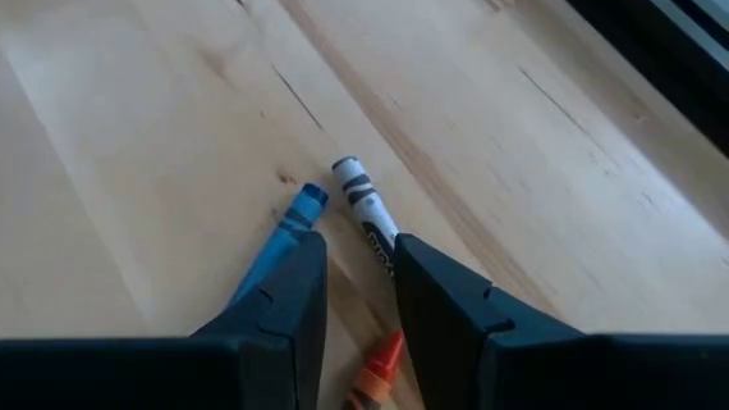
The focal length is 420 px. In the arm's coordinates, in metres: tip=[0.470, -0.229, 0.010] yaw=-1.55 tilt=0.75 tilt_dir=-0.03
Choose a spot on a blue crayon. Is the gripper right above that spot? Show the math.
Blue crayon: at (288, 233)
Where the gripper would land: (361, 259)
Gap right in the image ≈ -0.021 m
Gap up in the image ≈ 0.005 m
Image right, in the arm's axes = (cos(yaw), sin(yaw)) = (cos(-1.55), sin(-1.55)) = (0.021, -1.000)
Image up, in the arm's axes = (-sin(yaw), cos(yaw)) = (1.000, 0.021)
Move = gap right * image right + gap up * image up = -0.021 * (0.021, -1.000) + 0.005 * (1.000, 0.021) = (0.005, 0.021) m
Target = tip + move = (0.470, -0.229) + (0.005, 0.021) = (0.475, -0.208) m
Distance to move = sqrt(0.005^2 + 0.021^2) = 0.022 m
Lined up (within 0.02 m)? 0.022 >= 0.02, so no
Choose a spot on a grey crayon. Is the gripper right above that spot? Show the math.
Grey crayon: at (363, 205)
Where the gripper would land: (361, 259)
Gap right in the image ≈ 0.000 m
Gap up in the image ≈ 0.014 m
Image right, in the arm's axes = (cos(yaw), sin(yaw)) = (cos(-1.55), sin(-1.55)) = (0.021, -1.000)
Image up, in the arm's axes = (-sin(yaw), cos(yaw)) = (1.000, 0.021)
Move = gap right * image right + gap up * image up = 0.000 * (0.021, -1.000) + 0.014 * (1.000, 0.021) = (0.014, 0.000) m
Target = tip + move = (0.470, -0.229) + (0.014, 0.000) = (0.484, -0.229) m
Distance to move = sqrt(0.014^2 + 0.000^2) = 0.014 m
Lined up (within 0.02 m)? 0.014 < 0.02, so yes
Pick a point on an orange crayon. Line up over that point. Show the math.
Orange crayon: at (374, 369)
Where the gripper would land: (361, 259)
Gap right in the image ≈ 0.002 m
Gap up in the image ≈ -0.029 m
Image right, in the arm's axes = (cos(yaw), sin(yaw)) = (cos(-1.55), sin(-1.55)) = (0.021, -1.000)
Image up, in the arm's axes = (-sin(yaw), cos(yaw)) = (1.000, 0.021)
Move = gap right * image right + gap up * image up = 0.002 * (0.021, -1.000) + (-0.029) * (1.000, 0.021) = (-0.029, -0.003) m
Target = tip + move = (0.470, -0.229) + (-0.029, -0.003) = (0.441, -0.232) m
Distance to move = sqrt((-0.029)^2 + (-0.003)^2) = 0.029 m
Lined up already (within 0.02 m)? 0.029 >= 0.02, so no
